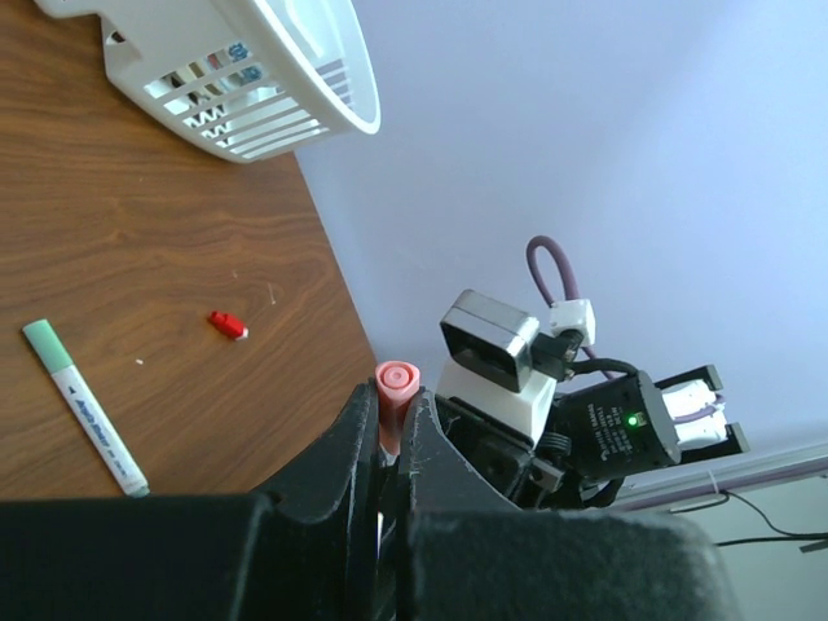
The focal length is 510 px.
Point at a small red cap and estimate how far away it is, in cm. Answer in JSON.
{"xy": [228, 324], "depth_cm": 44.6}
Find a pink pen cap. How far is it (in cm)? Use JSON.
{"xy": [397, 378], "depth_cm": 13.7}
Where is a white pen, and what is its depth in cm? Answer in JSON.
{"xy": [47, 346], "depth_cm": 28.6}
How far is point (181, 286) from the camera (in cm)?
42.2
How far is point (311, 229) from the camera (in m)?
0.719
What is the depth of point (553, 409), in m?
0.309
